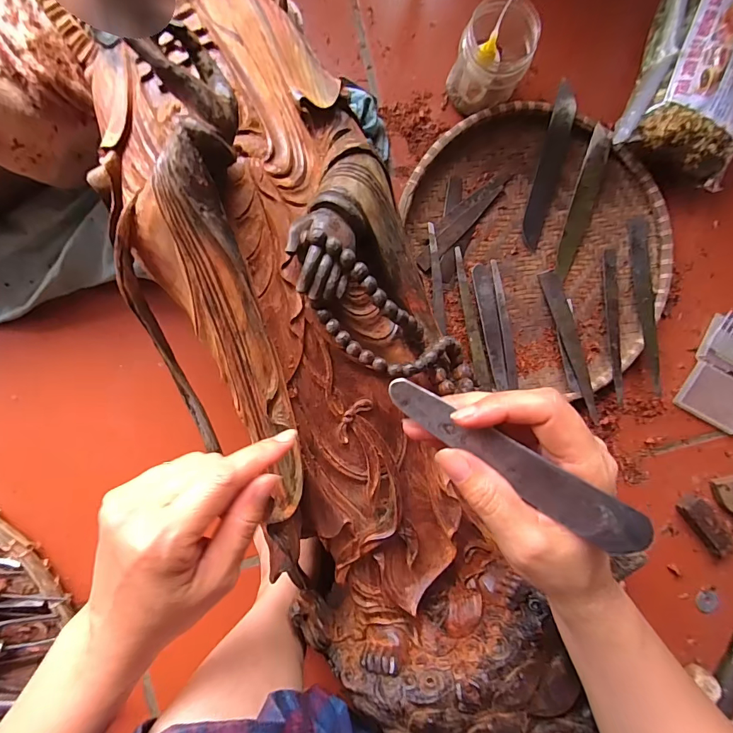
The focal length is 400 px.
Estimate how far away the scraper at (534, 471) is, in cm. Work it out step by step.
Endpoints: (389, 396), (651, 545)
True span ≈ 14.5 cm
Apparent span = sqrt((651 - 389)^2 + (545 - 396)^2) = 301 px
Distance = focal length * true span / apparent span = 400 * 14.5 / 301 = 19.3 cm
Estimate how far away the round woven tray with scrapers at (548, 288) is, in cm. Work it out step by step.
Endpoints: (535, 100), (535, 386)
True span ≈ 34.2 cm
Apparent span = 386 - 100 = 286 px
Distance = focal length * true span / apparent span = 400 * 34.2 / 286 = 47.8 cm
